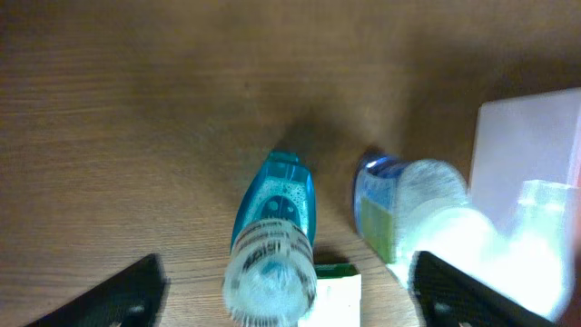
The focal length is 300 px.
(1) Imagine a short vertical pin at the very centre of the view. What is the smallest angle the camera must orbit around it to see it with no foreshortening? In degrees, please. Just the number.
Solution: 85
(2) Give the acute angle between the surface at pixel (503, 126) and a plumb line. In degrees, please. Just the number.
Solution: 0
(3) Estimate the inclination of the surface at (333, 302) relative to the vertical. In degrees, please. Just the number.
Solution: 89
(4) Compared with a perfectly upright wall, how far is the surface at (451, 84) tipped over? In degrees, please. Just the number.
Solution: 90
